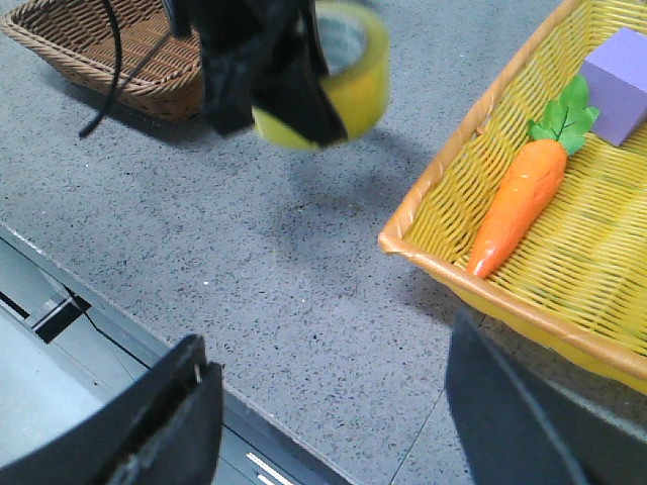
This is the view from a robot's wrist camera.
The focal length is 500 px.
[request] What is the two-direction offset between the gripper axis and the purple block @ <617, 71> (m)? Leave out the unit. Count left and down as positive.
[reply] (-0.226, -0.050)
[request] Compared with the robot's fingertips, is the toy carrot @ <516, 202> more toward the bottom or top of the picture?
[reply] Top.
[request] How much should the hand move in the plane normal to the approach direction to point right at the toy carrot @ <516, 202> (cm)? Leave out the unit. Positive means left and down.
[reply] (-13.3, 3.4)
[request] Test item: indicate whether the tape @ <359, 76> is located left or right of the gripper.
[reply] right
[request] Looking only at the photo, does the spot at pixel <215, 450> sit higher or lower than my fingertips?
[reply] Lower.
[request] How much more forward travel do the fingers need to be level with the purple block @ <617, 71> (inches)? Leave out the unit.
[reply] 12.4
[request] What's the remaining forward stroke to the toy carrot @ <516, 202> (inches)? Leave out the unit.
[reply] 9.5
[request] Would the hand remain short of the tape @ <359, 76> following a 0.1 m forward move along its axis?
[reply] Yes.
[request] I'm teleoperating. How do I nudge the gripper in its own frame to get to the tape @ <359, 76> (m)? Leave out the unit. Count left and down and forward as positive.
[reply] (-0.019, -0.052, 0.225)
